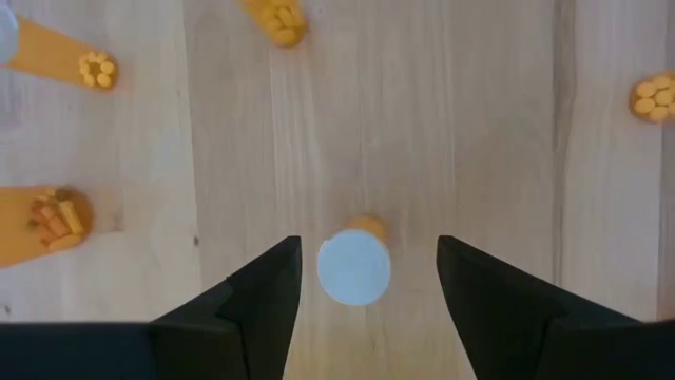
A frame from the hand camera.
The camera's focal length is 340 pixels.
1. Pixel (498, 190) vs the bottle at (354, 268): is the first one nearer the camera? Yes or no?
No.
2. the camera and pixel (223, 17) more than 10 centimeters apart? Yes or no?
Yes.
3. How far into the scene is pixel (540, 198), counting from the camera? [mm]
Approx. 166 millimeters.
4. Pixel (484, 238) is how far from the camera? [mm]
Approx. 171 millimeters.
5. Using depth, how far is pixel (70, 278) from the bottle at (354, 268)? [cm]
Approx. 19.2 centimeters.
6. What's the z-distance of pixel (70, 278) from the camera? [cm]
Approx. 20.5 centimeters.
